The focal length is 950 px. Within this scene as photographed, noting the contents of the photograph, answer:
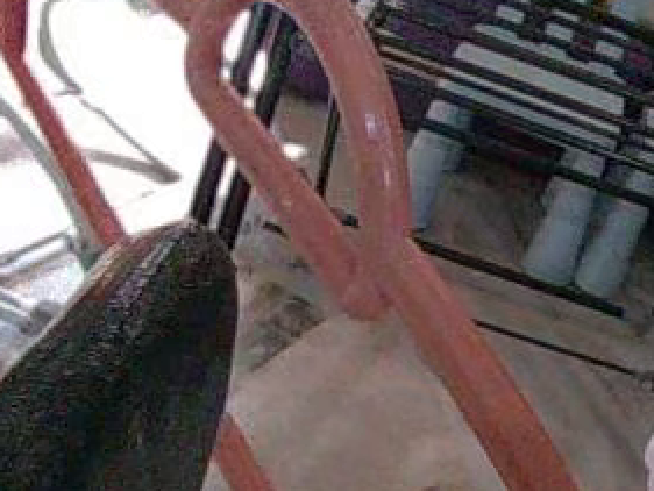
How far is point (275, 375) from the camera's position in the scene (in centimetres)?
119.8

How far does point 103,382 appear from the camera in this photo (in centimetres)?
7.3

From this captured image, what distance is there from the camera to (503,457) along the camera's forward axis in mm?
114

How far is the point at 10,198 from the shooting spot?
1356mm

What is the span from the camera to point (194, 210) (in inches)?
29.15

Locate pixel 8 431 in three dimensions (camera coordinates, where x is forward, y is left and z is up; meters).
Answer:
(0.068, 0.022, -0.013)

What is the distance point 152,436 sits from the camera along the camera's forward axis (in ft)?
0.259

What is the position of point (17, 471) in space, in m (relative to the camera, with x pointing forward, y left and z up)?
(0.065, 0.020, -0.015)

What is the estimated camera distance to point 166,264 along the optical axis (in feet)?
0.302

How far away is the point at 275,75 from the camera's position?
0.737 metres

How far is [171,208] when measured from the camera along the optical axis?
1113 mm

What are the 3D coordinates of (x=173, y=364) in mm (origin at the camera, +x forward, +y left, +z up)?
(85, 13, -10)
